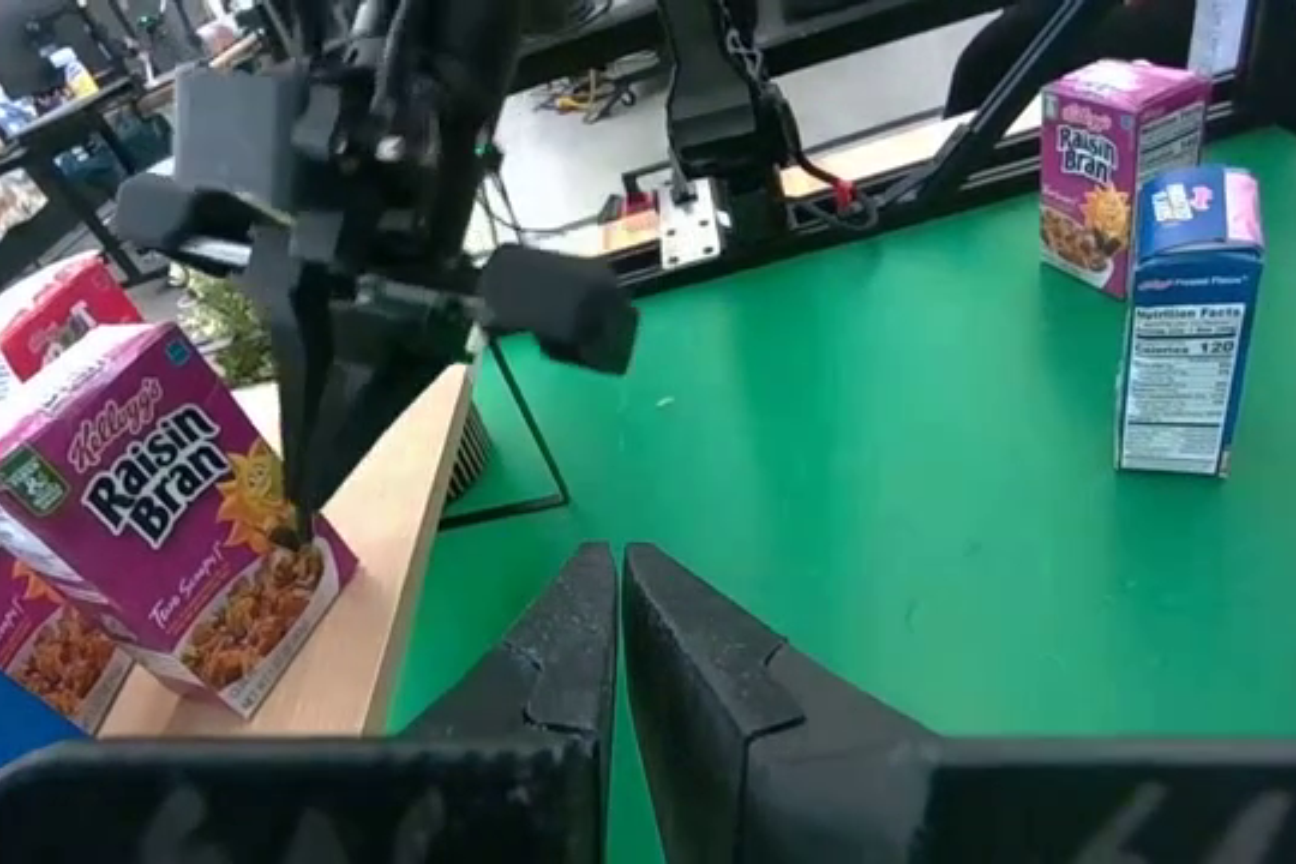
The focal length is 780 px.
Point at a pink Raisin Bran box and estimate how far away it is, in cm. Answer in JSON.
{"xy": [116, 471], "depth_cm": 22.8}
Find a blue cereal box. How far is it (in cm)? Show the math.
Position in the image: (1198, 202)
Endpoints: (1174, 471), (1207, 166)
Apparent span = sqrt((1207 - 1174)^2 + (471 - 166)^2) = 307 px
Physical span: about 13.9 cm
Depth = focal length * physical span / apparent span = 780 * 13.9 / 307 = 35.3 cm
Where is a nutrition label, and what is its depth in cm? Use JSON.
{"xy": [1182, 358], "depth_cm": 33.2}
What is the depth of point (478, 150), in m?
0.27
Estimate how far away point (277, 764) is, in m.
0.04
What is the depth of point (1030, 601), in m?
0.35
